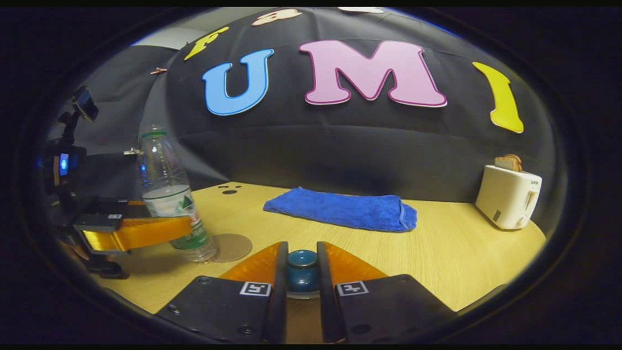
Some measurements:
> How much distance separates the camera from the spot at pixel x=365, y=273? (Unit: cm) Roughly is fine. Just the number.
8
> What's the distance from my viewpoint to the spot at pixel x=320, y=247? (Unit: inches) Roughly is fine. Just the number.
5
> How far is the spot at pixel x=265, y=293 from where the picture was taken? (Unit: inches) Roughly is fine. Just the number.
2
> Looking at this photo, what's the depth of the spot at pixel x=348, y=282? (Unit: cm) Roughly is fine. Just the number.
7
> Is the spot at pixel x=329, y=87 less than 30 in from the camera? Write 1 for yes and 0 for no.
1
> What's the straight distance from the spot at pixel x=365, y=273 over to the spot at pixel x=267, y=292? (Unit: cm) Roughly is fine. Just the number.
6
